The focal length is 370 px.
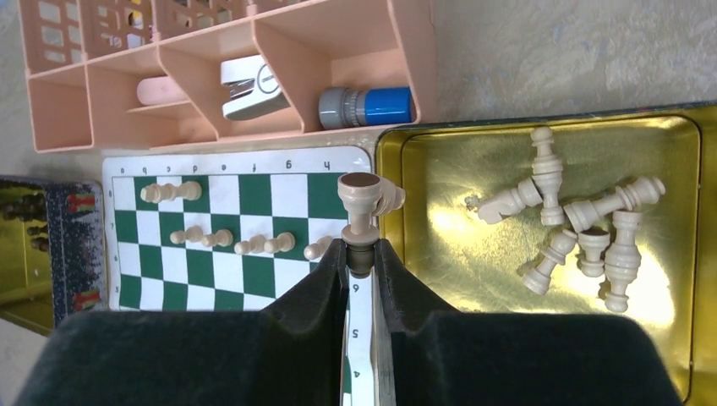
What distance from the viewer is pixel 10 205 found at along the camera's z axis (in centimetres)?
44.6

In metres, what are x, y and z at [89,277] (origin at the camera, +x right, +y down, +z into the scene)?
(-0.314, 0.077, 0.412)

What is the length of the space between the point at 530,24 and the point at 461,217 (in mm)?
128

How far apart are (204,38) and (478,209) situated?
7.99 inches

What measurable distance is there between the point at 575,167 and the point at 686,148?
0.176 feet

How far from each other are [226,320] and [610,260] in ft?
0.75

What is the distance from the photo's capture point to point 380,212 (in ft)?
0.47

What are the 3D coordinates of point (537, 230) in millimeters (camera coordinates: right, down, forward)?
(109, 14, 232)

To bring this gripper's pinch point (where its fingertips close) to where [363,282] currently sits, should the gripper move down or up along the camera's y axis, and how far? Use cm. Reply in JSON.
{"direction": "down", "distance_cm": 4.3}

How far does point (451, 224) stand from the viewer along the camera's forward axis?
0.836ft

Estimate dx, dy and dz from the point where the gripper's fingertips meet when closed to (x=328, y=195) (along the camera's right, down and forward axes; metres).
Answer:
(-0.028, -0.026, 0.144)

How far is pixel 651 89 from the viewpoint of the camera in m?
0.20

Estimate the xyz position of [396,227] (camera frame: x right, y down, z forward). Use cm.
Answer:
(2.2, 1.3, 26.1)

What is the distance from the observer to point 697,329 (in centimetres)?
20.0

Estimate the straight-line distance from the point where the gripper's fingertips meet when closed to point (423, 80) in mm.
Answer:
121

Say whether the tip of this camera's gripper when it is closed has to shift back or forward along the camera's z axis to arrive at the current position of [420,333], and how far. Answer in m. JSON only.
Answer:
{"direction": "back", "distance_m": 0.108}

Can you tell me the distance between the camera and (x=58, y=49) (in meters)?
0.32

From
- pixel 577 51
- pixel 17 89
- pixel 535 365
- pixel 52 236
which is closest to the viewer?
pixel 535 365

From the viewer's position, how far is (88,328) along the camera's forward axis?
0.109 ft

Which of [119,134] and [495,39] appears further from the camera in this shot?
[119,134]

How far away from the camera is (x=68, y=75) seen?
0.29 metres

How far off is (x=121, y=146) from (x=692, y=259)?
1.306 ft

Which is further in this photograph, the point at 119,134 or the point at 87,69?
the point at 119,134

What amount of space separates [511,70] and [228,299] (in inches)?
12.09

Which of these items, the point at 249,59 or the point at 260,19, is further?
the point at 249,59

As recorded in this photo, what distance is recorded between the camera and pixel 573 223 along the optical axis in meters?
0.21

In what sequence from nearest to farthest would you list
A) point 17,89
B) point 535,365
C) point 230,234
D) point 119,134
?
point 535,365
point 119,134
point 230,234
point 17,89
